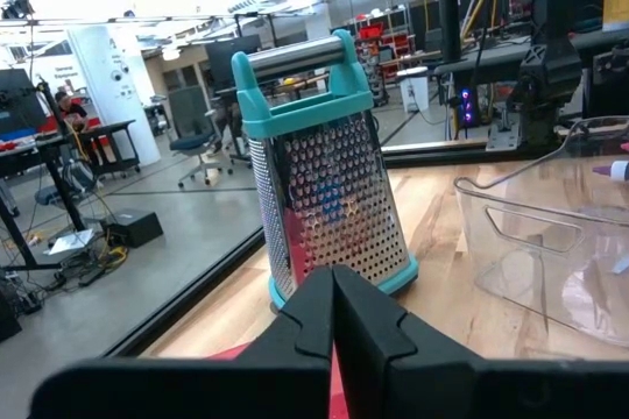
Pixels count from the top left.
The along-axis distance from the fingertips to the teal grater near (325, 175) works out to 0.221 m.
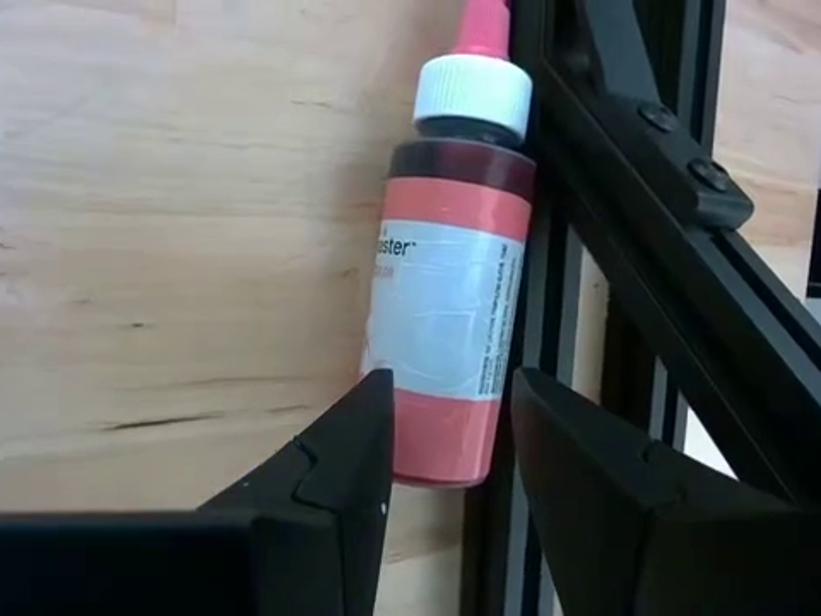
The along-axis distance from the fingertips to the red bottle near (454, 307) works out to 0.022 m.
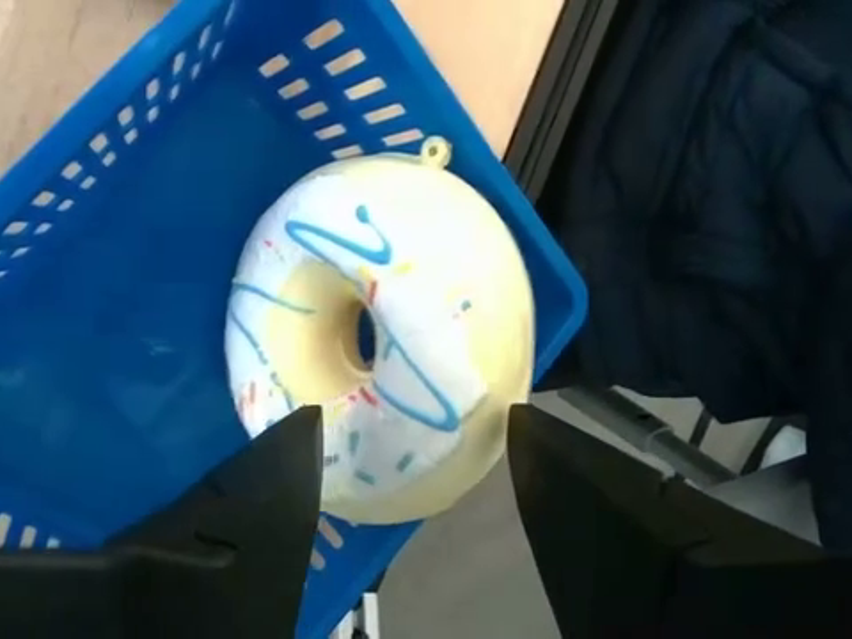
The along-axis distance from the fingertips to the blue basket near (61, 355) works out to 0.037 m.
